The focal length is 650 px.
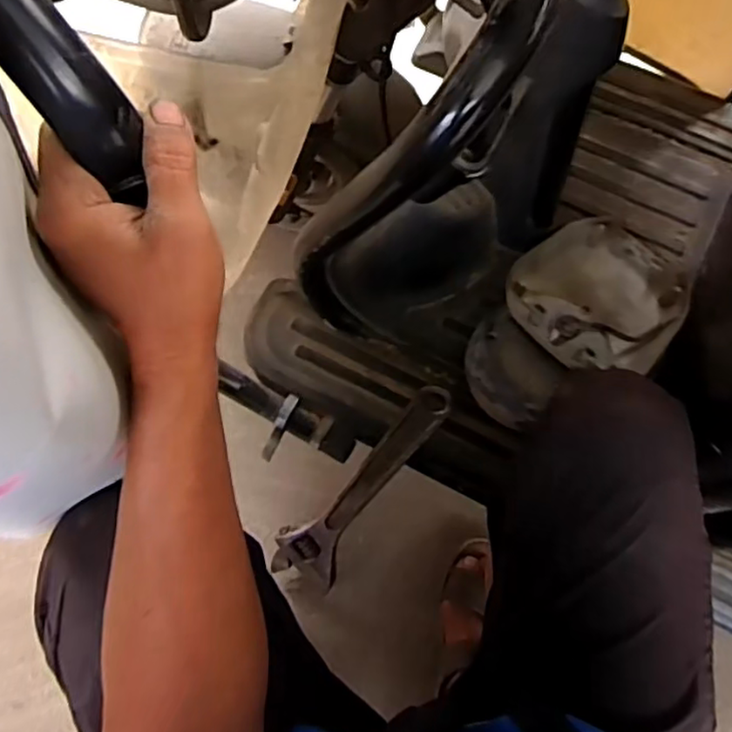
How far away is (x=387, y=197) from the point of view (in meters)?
0.486

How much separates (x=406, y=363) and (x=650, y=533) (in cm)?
29.6

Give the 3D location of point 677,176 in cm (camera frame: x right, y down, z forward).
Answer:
(35.4, -21.5, 73.7)

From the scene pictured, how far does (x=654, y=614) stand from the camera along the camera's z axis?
46.8 cm

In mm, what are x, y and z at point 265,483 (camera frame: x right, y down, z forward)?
(-128, 149, 820)

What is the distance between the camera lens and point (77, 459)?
28.7cm

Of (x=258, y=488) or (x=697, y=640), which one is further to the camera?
(x=258, y=488)

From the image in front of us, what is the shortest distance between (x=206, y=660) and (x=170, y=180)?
240mm

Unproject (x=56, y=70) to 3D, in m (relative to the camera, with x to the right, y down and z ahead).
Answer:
(-0.126, -0.121, 0.264)

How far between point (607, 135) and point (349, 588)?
2.031 ft

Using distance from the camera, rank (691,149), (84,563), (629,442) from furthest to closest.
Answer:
(691,149) → (629,442) → (84,563)

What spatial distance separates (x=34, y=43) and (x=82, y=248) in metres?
0.082

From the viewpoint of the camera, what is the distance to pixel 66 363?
0.873 feet

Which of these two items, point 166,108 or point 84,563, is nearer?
point 166,108

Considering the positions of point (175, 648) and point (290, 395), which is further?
point (290, 395)

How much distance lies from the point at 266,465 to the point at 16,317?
0.612 m

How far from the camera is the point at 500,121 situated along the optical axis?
1.618 feet

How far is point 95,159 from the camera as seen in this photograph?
0.288 meters

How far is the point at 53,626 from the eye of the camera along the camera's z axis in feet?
1.310

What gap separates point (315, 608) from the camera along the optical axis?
30.36 inches

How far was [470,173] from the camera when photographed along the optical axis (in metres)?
0.475

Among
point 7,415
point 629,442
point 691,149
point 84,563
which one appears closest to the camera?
point 7,415

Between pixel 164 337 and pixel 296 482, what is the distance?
1.762ft
